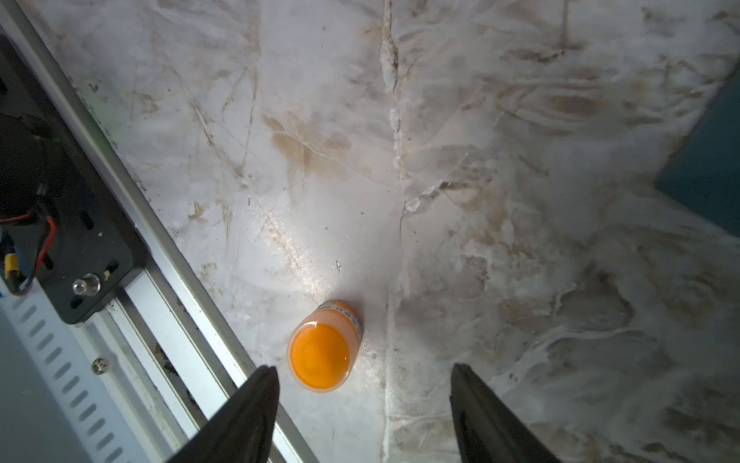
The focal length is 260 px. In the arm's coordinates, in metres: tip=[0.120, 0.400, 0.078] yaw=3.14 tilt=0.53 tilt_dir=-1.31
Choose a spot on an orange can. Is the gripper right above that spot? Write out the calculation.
Orange can: at (327, 336)
Where the gripper would land: (381, 326)
Gap right in the picture ≈ -0.022 m
Gap up in the picture ≈ 0.005 m (measured in the arm's xy plane; from this camera angle, the point appears below the landing spot)
Picture right, in the arm's axes = (cos(yaw), sin(yaw)) = (cos(3.14), sin(3.14)) = (-1.000, 0.002)
Picture up, in the arm's axes = (-sin(yaw), cos(yaw)) = (-0.002, -1.000)
Move = gap right × picture right + gap up × picture up = -0.022 × (-1.000, 0.002) + 0.005 × (-0.002, -1.000) = (0.022, -0.005) m
Target = tip + move = (0.120, 0.400) + (0.022, -0.005) = (0.142, 0.395) m
Distance to move = √(0.022² + (-0.005)²) = 0.023 m
Lined up (within 0.02 m)? 0.023 ≥ 0.02, so no
